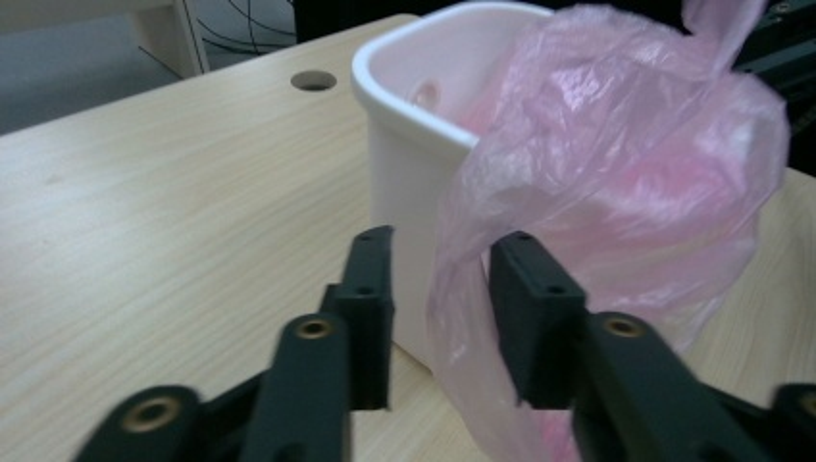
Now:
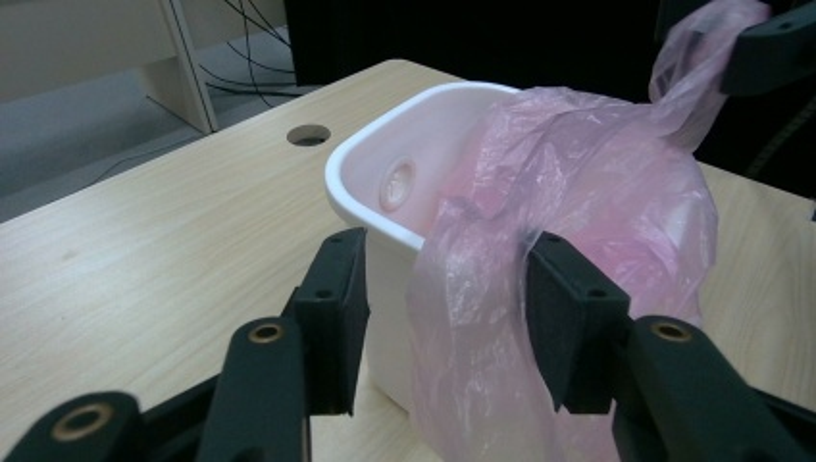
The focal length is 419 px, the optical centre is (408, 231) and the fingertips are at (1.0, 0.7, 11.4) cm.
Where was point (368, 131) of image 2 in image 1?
[397, 35]
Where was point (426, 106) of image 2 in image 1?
[455, 22]
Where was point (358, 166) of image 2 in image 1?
[388, 70]
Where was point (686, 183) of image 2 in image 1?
[751, 101]
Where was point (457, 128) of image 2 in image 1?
[484, 51]
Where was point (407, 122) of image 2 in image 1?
[435, 36]
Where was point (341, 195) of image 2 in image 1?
[370, 90]
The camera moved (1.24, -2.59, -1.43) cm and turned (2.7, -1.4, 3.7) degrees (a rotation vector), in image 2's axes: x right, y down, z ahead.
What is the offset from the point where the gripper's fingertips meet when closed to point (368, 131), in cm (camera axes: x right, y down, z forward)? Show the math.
Same point in image 1: (397, 35)
Lens distortion: small
With the camera's turn undone = (397, 35) rotated by (-2.7, 1.4, -3.7) degrees = (396, 59)
Disparity in y = 59 - 131 = -72 px
Pixels from centre = 59 - 231 = -172 px
Depth = (focal length * move down - pixels from centre * move ahead) / disparity = (419 * (-2.59) - (-172) * (-1.43)) / (-72) = (-1085.21 - 245.96) / (-72) = -1331.17 / (-72) = 18.5 cm
Right of the camera = (x - centre x) * depth / focal length = (368 - 408) * 18.5 / 419 = -1.8 cm
Down from the camera = (y - centre y) * depth / focal length = (131 - 231) * 18.5 / 419 = -4.4 cm
Offset = (right, down, depth) - fingertips = (-1.8, -4.4, 18.5) - (1.0, 0.7, 11.4) = (-2.8, -5.1, 7.1) cm
Would closing now pinch that exact spot? no
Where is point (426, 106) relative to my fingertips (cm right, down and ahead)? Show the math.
Same point in image 1: (455, 22)
Lens distortion: small
With the camera's turn undone = (455, 22) rotated by (-2.7, 1.4, -3.7) degrees = (452, 43)
Disparity in y = 43 - 106 = -63 px
Pixels from centre = 43 - 231 = -188 px
Depth = (focal length * move down - pixels from centre * move ahead) / disparity = (419 * (-2.59) - (-188) * (-1.43)) / (-63) = (-1085.21 - 268.84) / (-63) = -1354.05 / (-63) = 21.5 cm
Right of the camera = (x - centre x) * depth / focal length = (426 - 408) * 21.5 / 419 = 0.9 cm
Down from the camera = (y - centre y) * depth / focal length = (106 - 231) * 21.5 / 419 = -6.4 cm
Offset = (right, down, depth) - fingertips = (0.9, -6.4, 21.5) - (1.0, 0.7, 11.4) = (-0.1, -7.1, 10.1) cm
Would closing now pinch that exact spot? no
